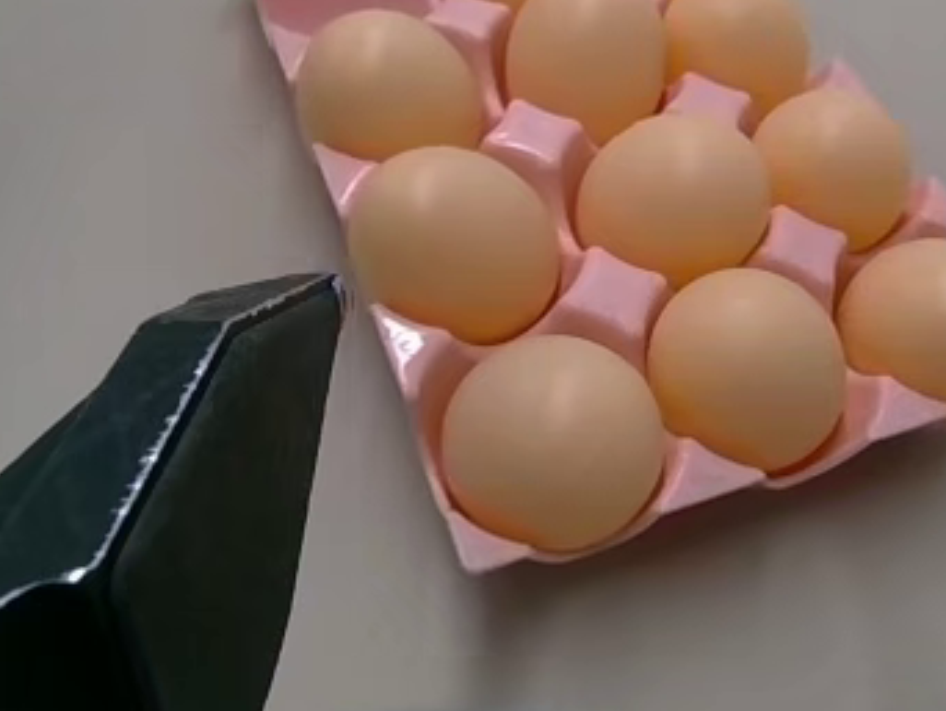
Hey, how wide's the egg at (551, 438)?
A: 11 cm
B: 17 cm
C: 7 cm
D: 4 cm
D
